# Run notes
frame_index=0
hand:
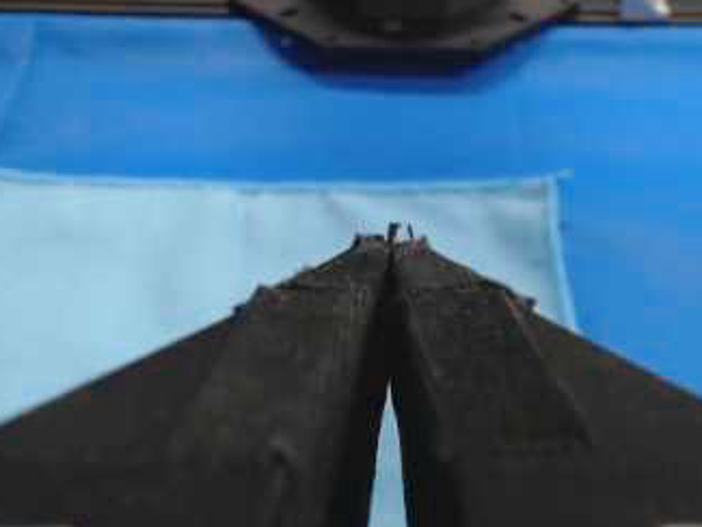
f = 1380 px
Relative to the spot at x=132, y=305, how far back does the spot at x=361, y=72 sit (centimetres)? About 14.6 centimetres.
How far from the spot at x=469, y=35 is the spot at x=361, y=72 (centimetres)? About 5.5 centimetres.
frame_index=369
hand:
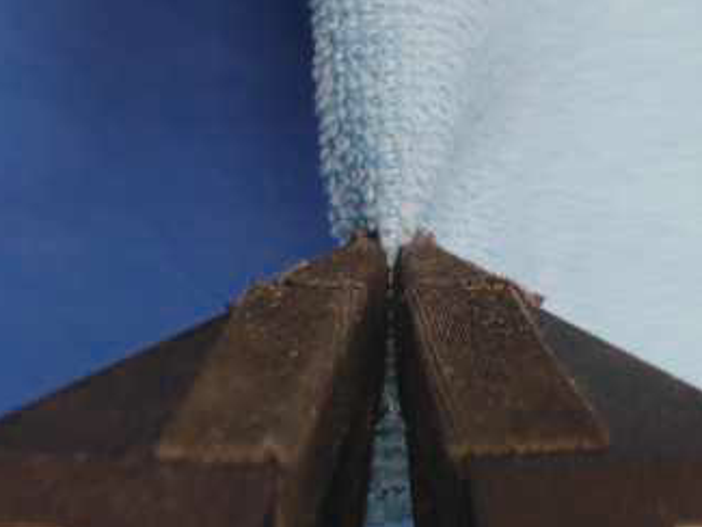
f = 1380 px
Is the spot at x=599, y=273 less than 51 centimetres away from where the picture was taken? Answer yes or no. Yes.
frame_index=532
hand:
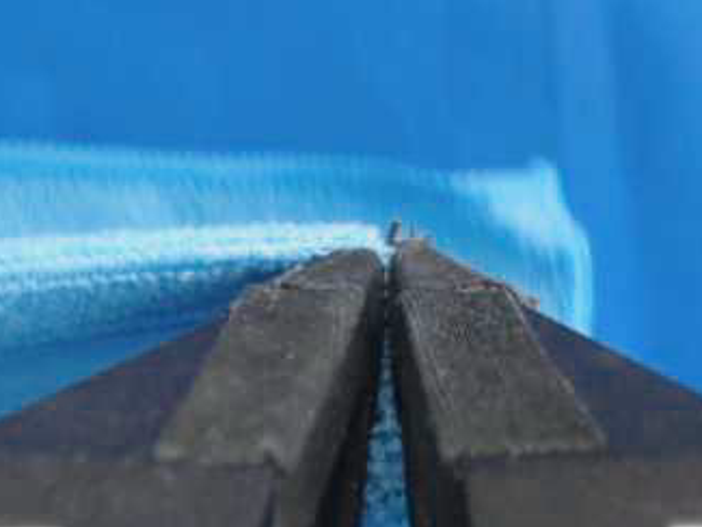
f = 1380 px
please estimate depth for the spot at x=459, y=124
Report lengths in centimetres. About 23.4 centimetres.
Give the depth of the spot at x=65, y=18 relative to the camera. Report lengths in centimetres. About 24.6 centimetres.
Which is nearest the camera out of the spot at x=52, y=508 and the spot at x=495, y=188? The spot at x=52, y=508.
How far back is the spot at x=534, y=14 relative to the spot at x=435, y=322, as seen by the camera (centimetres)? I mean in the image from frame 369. About 11.4 centimetres.
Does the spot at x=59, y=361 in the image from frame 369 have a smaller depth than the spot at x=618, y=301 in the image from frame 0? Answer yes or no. Yes.
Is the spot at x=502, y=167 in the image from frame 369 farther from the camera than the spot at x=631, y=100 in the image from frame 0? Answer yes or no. No.
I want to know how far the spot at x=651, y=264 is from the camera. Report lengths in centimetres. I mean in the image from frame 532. About 22.3 centimetres.
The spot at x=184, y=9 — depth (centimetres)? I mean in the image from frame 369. About 25.4 centimetres.
